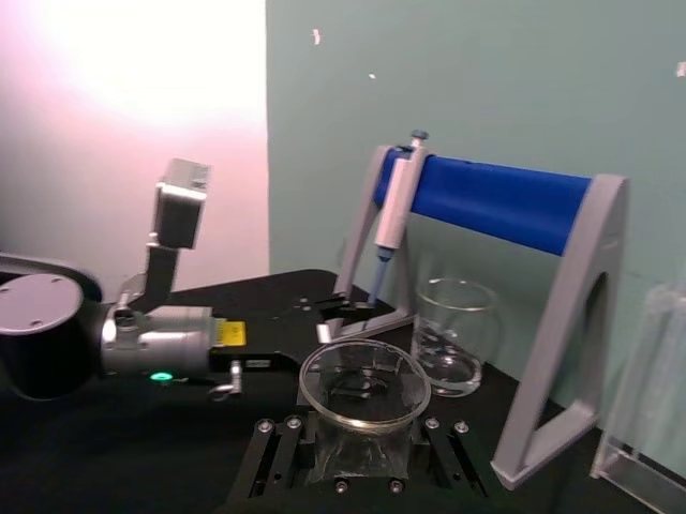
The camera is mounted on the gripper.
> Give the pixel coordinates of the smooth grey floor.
Not in view.
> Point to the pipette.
(392, 209)
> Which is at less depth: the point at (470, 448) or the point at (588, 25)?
point at (470, 448)
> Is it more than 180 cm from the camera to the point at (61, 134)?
No.
